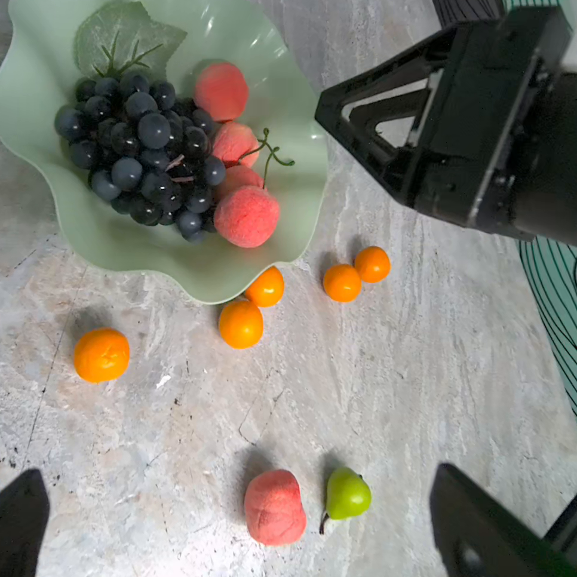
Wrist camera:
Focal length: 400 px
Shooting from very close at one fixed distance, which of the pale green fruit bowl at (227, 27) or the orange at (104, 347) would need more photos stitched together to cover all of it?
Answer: the pale green fruit bowl
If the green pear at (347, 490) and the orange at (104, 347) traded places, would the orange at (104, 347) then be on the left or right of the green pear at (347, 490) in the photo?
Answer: right
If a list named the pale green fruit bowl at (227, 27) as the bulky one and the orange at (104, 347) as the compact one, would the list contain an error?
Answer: no
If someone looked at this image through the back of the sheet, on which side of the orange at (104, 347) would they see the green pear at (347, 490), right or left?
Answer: left
